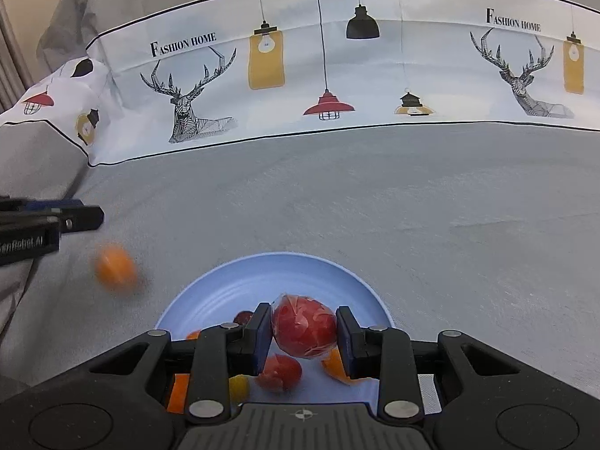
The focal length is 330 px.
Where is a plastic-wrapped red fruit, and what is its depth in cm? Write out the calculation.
Position in the image: (304, 327)
Edges: (304, 296), (304, 358)
Size in pixels = 358 − 296 = 62 px
True size ≈ 2.7 cm
Distance = focal length × true size / size in pixels = 330 × 2.7 / 62 = 14.4 cm
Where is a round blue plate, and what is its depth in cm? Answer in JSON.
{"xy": [237, 288], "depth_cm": 29.8}
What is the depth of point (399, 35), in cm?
47.7
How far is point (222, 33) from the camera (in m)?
0.504
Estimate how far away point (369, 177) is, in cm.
39.3
